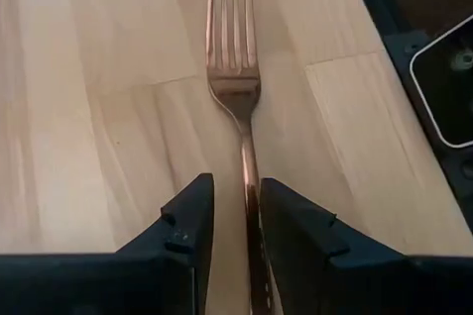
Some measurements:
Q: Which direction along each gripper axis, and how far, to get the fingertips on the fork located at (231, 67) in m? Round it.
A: The move is 0.00 m to the left, 0.04 m up and 0.04 m forward.
